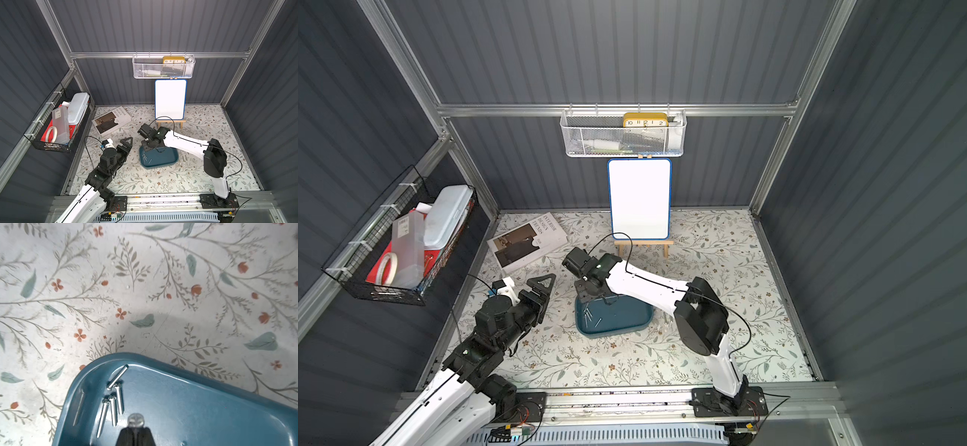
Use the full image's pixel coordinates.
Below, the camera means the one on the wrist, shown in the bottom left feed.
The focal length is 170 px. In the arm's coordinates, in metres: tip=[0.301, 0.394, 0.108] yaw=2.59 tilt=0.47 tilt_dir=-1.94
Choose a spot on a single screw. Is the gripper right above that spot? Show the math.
Single screw: at (135, 419)
Where the gripper would land: (147, 388)
Offset right in the picture ≈ -0.003 m
Offset up in the picture ≈ 0.009 m, after correcting for the viewing angle (in raw pixels, the point is below the landing spot)
Picture right, in the arm's axes = (cos(yaw), sin(yaw)) = (cos(2.59), sin(2.59)) = (-0.852, 0.524)
Picture up, in the arm's axes = (-sin(yaw), cos(yaw)) = (-0.524, -0.852)
Move = offset right * picture right + offset up * picture up = -0.003 * (-0.852, 0.524) + 0.009 * (-0.524, -0.852) = (-0.002, -0.009) m
Goal = tip + move = (0.301, 0.394) + (-0.002, -0.009) = (0.299, 0.385) m
Distance to move = sqrt((-0.002)^2 + (-0.009)^2) = 0.009 m
Lined up (within 0.02 m)? 0.009 < 0.02, so yes
